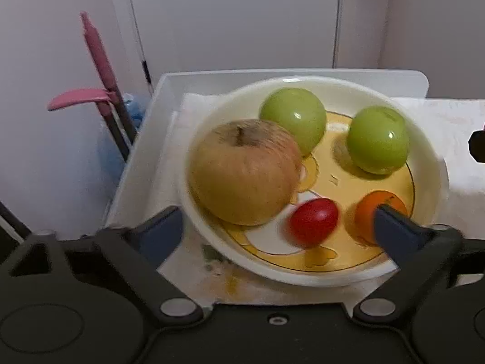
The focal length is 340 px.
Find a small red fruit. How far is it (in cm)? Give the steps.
Location: (314, 219)
Opposite edges: (295, 239), (333, 201)
Apparent span = √((333 − 295)² + (239 − 201)²) = 54 px
Actual span ≈ 3.4 cm
Depth = focal length × actual span ÷ apparent span = 340 × 3.4 ÷ 54 = 21.4 cm
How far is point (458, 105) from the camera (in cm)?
33.2
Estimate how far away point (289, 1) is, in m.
1.110
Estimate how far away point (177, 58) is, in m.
1.248
